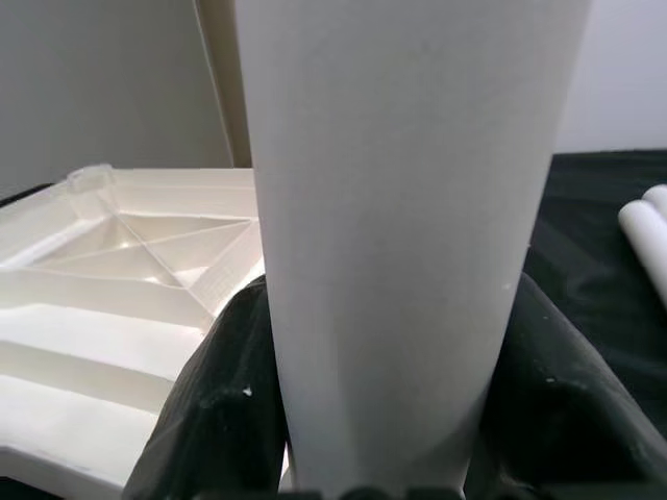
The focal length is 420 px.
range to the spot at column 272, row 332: 64 millimetres
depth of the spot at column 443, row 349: 54 millimetres
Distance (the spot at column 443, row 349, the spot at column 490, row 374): 11 millimetres
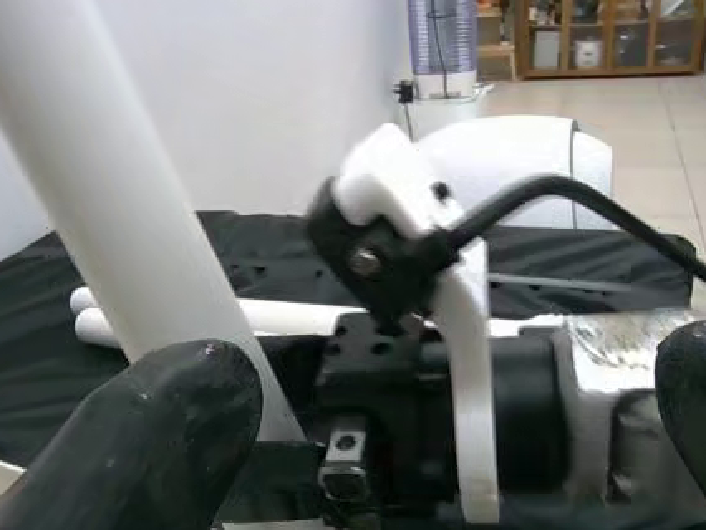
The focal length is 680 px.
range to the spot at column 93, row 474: 63 millimetres
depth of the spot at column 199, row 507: 79 millimetres
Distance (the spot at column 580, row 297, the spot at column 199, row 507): 417 millimetres
